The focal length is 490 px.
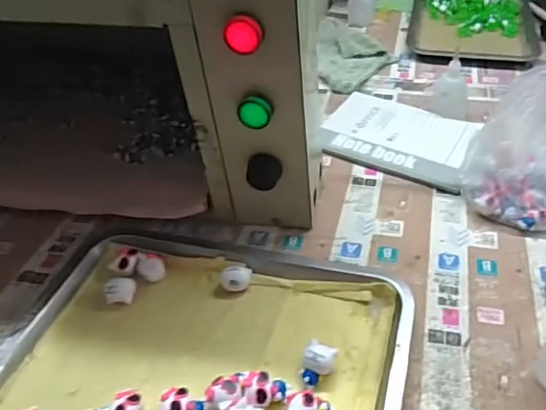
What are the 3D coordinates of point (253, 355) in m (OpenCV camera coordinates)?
(-0.014, 0.121, 0.411)

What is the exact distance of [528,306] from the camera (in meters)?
0.41

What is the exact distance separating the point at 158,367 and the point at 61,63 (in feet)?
1.61

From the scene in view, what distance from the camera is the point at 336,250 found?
0.48 m

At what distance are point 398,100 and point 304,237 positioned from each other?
28.0 centimetres

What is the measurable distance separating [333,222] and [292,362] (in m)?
0.16

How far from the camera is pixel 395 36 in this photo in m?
0.81

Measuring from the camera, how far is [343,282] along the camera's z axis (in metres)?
0.44

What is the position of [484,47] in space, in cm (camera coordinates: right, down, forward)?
(34.5, -25.8, 75.8)

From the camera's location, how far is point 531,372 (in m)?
0.37

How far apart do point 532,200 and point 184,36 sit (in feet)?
1.20

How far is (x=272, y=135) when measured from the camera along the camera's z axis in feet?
1.45

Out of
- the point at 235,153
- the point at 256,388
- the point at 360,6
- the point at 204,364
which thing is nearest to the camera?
the point at 256,388

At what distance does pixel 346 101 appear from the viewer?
0.67 m

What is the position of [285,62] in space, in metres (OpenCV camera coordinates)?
(0.011, -0.111, 0.385)

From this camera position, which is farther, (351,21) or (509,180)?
(351,21)

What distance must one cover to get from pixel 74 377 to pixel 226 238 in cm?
17.2

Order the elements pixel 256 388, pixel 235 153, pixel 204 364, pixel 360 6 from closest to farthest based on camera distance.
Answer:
pixel 256 388
pixel 204 364
pixel 235 153
pixel 360 6

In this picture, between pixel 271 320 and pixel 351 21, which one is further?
pixel 351 21

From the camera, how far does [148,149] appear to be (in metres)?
0.60

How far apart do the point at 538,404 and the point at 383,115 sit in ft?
1.28

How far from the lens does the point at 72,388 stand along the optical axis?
408 mm

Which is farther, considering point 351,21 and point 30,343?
point 351,21
